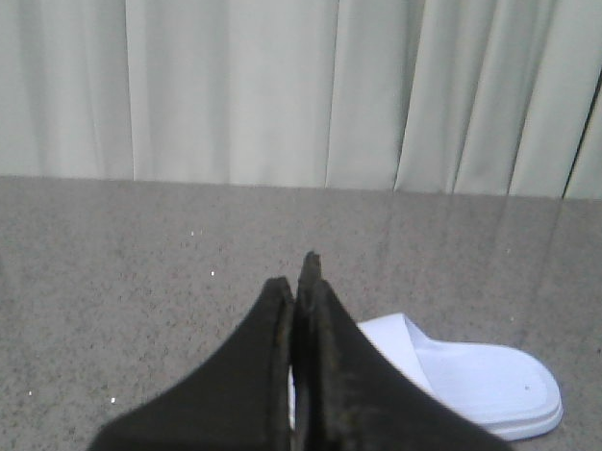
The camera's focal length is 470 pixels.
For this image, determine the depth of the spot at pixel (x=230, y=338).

Approximately 9.0cm

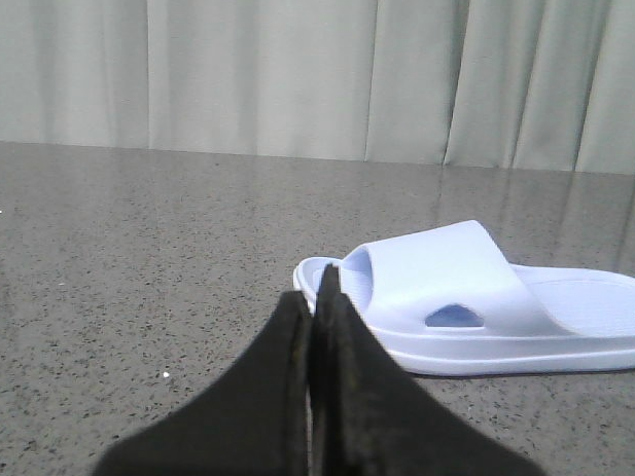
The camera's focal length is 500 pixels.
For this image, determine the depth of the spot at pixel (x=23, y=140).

Approximately 73.6cm

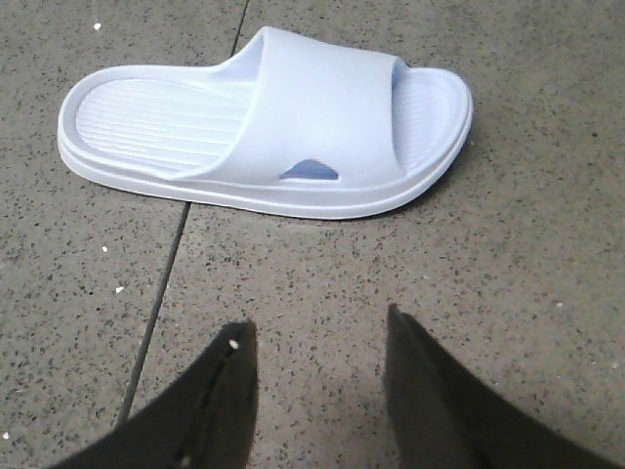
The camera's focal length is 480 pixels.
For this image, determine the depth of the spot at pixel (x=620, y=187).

Approximately 27.3cm

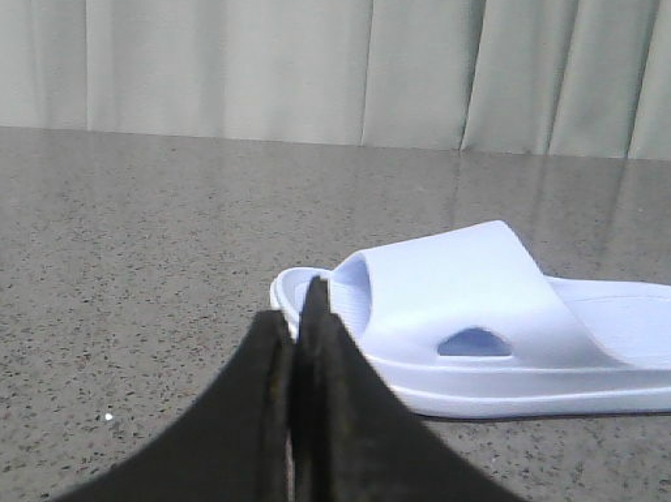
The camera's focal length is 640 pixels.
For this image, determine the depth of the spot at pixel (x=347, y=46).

Approximately 69.5cm

